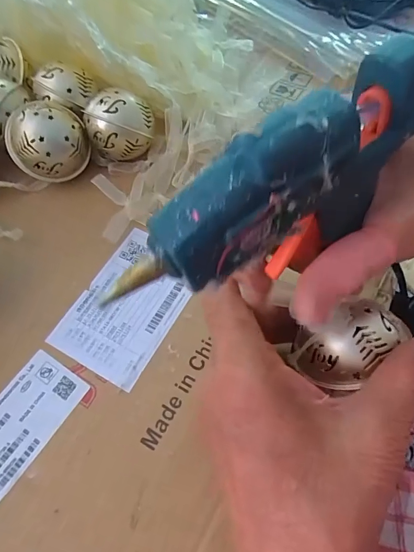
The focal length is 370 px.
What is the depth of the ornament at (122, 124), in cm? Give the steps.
Endpoints: (118, 88), (118, 162)
Real span ~ 5.9 cm
Span in pixels = 162 - 88 = 74 px
Distance = focal length * real span / span in pixels = 370 * 5.9 / 74 = 29.5 cm
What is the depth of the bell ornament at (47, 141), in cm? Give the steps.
Endpoints: (4, 141), (89, 142)
Real span ~ 6.8 cm
Span in pixels = sqrt((89 - 4)**2 + (142 - 141)**2) = 85 px
Distance = focal length * real span / span in pixels = 370 * 6.8 / 85 = 29.6 cm
